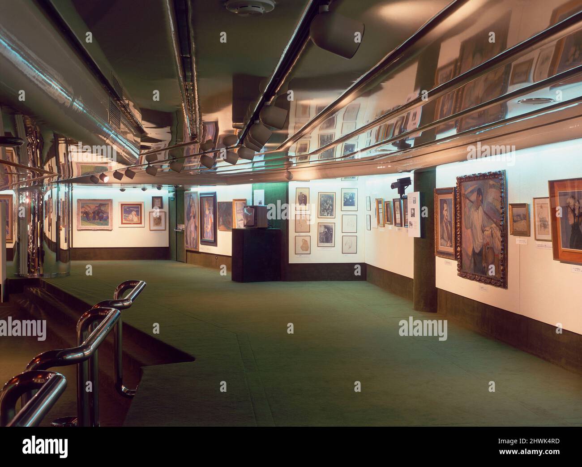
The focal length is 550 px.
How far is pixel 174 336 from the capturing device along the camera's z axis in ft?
25.5

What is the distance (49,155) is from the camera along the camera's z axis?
248 inches

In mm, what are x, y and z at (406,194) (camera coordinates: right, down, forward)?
(2441, -831, 11578)

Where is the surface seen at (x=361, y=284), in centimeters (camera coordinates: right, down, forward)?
(178, 128, 1384)

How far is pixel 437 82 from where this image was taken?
4.52m

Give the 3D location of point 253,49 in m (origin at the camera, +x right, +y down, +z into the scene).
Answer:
(-0.26, -1.27, 3.77)

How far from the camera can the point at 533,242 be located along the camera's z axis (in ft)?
23.2

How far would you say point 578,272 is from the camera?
20.5 feet

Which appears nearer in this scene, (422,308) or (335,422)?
(335,422)

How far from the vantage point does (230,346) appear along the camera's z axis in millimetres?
7418

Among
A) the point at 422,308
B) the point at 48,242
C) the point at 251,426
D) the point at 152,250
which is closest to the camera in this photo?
the point at 251,426

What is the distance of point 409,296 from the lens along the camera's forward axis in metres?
11.4

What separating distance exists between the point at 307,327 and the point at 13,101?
6.17 m

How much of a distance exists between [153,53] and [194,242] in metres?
15.6

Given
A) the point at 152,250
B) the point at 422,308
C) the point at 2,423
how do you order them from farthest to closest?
the point at 152,250 → the point at 422,308 → the point at 2,423

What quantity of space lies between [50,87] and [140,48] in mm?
648

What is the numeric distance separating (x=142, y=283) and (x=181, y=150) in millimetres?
4731

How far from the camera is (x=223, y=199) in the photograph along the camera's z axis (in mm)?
17453

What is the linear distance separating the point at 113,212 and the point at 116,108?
1611 centimetres

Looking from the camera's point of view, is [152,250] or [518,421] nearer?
[518,421]

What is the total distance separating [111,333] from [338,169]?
6114 millimetres

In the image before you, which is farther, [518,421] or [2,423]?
[518,421]

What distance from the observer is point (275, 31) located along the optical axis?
340cm
